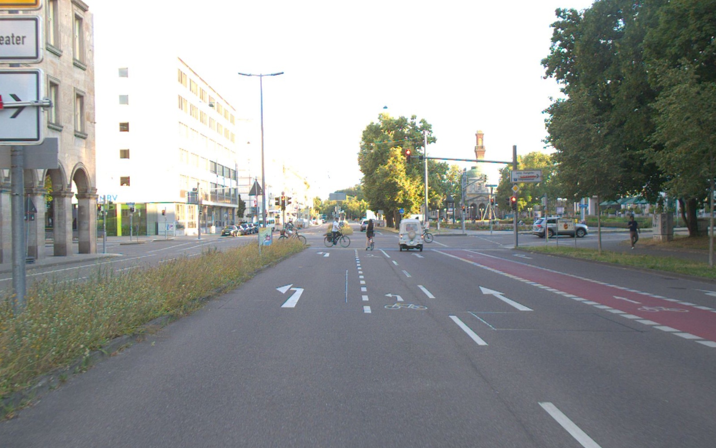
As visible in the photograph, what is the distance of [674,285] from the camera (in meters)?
18.4

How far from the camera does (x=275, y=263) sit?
25.7 m

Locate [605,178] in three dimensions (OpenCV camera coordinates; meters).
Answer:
(11.11, -1.94, 32.55)

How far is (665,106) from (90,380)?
2034cm

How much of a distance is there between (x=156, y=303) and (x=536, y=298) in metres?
8.21

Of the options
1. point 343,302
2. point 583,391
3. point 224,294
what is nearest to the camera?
point 583,391

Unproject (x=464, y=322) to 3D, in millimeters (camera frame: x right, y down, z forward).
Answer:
(1661, 1468, 11300)

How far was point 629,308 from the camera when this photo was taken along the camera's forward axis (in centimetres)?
1333

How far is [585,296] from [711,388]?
8.65 metres

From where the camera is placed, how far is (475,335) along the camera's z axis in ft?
32.8

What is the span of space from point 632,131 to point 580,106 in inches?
108

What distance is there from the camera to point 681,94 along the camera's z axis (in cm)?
2240

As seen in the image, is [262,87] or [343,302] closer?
[343,302]

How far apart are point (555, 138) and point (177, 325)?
111 ft

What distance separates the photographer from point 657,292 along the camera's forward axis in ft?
54.2

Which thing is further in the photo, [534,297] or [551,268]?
[551,268]

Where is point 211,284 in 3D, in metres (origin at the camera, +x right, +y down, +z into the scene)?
(-3.00, 1.17, 14.62)

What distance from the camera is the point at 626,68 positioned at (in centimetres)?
3305

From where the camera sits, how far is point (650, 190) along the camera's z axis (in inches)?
1689

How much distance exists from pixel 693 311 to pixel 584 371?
252 inches

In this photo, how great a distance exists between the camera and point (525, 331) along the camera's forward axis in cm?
1042

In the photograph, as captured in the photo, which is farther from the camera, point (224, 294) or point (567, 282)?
point (567, 282)

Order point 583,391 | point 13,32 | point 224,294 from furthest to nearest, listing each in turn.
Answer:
1. point 224,294
2. point 13,32
3. point 583,391
